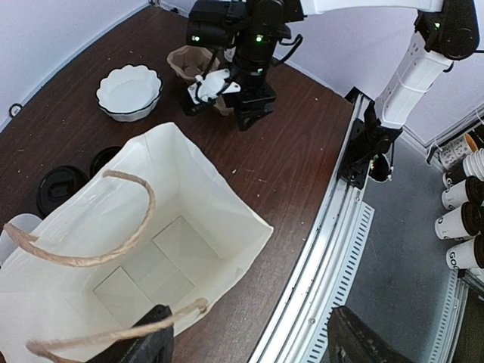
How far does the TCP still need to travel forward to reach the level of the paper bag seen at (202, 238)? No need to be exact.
11 in.
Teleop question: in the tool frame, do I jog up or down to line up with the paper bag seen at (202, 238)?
In gripper coordinates, pointing straight at the paper bag seen at (202, 238) requires the gripper to move down.
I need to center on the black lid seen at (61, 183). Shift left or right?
Left, that's it.
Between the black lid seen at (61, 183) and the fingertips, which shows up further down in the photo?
The fingertips are further down in the photo.
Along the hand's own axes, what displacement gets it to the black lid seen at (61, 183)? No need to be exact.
You'd move 10 in to the left, 1 in down and 8 in forward.
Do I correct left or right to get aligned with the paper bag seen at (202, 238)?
Going by the photo, left.
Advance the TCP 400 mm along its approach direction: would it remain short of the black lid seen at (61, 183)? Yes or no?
no
